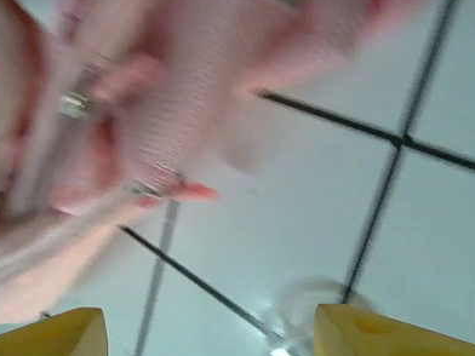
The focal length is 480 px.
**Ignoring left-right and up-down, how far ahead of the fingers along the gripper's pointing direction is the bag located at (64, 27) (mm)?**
about 133 millimetres

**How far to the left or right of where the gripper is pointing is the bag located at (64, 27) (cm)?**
left by 5.8 centimetres

